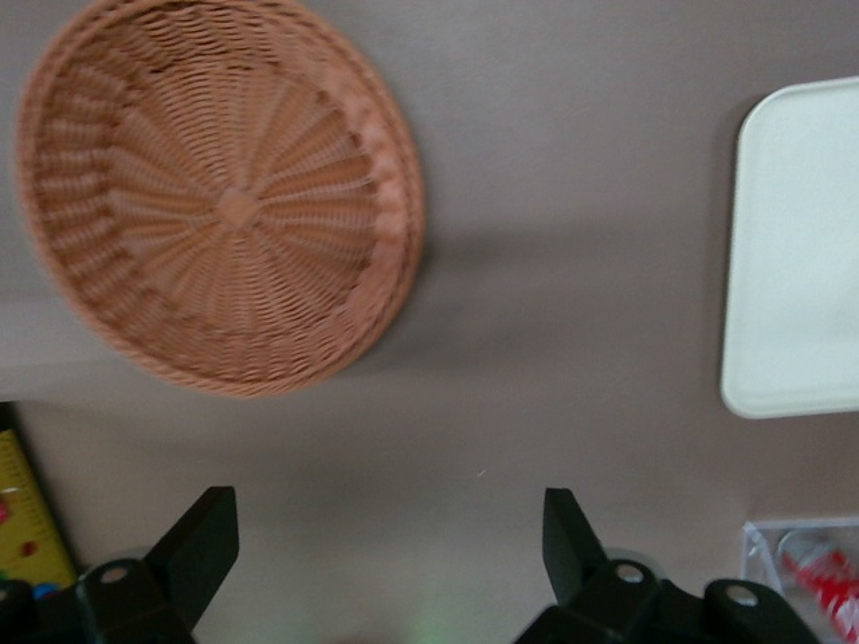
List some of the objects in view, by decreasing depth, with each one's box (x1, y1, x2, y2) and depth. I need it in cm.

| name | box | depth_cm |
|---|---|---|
| clear plastic container | [741, 518, 859, 644] | 51.4 |
| red soda can | [778, 530, 859, 644] | 46.5 |
| white plastic tray | [722, 78, 859, 417] | 43.4 |
| round wicker basket | [17, 0, 424, 396] | 40.8 |

